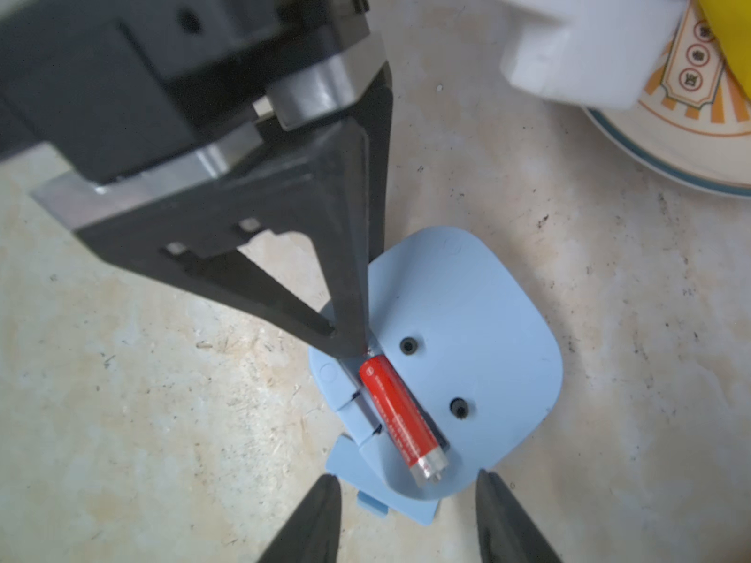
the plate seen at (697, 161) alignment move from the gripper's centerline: 138 mm to the right and 76 mm up
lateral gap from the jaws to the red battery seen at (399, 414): 5 mm to the left
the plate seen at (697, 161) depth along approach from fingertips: 103 mm
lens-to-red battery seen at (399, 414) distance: 122 mm
